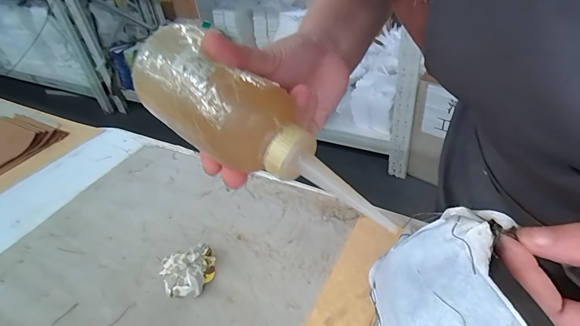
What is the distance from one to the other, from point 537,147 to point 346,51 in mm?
152

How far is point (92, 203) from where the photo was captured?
1.606 ft

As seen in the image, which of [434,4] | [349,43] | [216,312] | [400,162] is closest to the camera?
[434,4]

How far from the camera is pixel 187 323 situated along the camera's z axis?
34.3 cm

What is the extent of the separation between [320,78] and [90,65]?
8.549ft

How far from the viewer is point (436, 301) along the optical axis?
0.15 m

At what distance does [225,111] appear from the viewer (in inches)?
6.89

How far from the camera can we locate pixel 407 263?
0.560 feet

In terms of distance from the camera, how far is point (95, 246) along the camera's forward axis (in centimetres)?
42.6

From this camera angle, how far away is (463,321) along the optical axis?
0.15 meters

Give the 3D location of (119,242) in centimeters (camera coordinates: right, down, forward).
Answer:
(-21.6, 10.1, 42.9)

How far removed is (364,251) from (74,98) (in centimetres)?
241.9

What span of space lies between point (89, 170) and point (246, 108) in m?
0.50

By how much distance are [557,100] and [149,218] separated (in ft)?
1.47

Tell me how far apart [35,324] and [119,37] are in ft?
8.10

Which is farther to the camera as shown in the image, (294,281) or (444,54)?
(294,281)

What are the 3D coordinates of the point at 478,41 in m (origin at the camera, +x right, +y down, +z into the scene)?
(0.111, -0.072, 0.200)

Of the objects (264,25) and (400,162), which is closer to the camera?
(400,162)

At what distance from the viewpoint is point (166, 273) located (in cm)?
35.9

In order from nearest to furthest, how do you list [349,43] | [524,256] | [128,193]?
[524,256], [349,43], [128,193]

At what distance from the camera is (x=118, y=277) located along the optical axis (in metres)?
0.39

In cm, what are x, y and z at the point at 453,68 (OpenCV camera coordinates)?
(10.9, -6.3, 22.6)

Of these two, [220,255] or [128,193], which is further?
[128,193]
